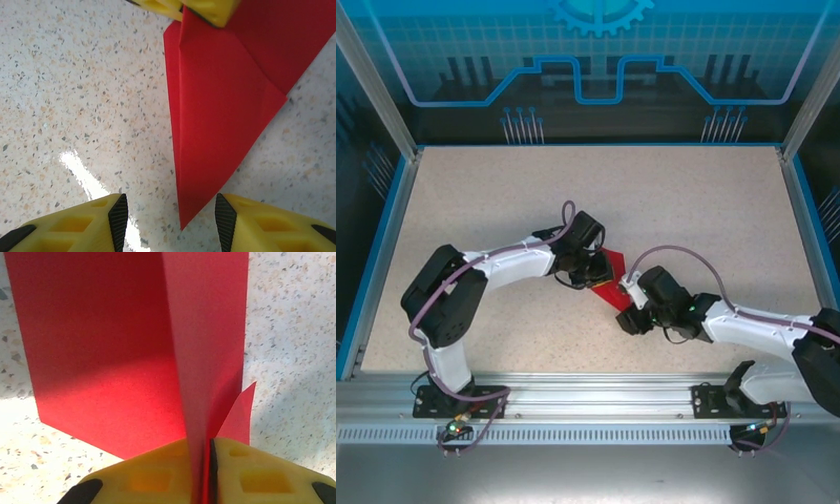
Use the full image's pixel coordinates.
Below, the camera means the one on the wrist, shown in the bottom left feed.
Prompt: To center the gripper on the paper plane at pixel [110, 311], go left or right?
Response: Left, as far as I can tell.

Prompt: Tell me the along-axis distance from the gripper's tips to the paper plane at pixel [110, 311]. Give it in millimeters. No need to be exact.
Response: Roughly 23 millimeters.

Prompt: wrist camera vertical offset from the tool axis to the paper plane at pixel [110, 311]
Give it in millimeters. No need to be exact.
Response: 40 millimeters up relative to the gripper axis.

